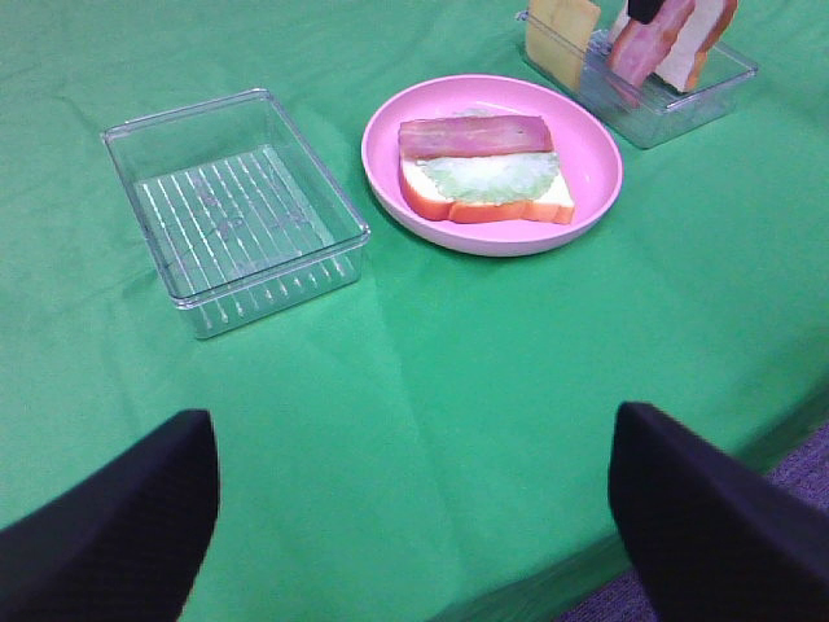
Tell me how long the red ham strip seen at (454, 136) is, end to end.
0.127 m

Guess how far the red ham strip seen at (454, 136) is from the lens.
0.530 m

